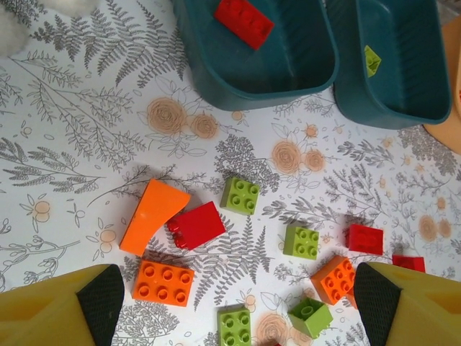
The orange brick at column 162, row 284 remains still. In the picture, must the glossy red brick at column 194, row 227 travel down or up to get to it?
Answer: down
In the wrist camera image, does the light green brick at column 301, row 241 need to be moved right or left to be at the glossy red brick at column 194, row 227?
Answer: left
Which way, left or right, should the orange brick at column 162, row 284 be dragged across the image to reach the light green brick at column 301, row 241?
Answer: right
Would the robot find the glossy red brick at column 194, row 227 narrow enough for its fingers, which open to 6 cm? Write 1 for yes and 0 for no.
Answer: 1
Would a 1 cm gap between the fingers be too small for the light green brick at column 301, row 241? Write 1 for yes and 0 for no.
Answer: 1
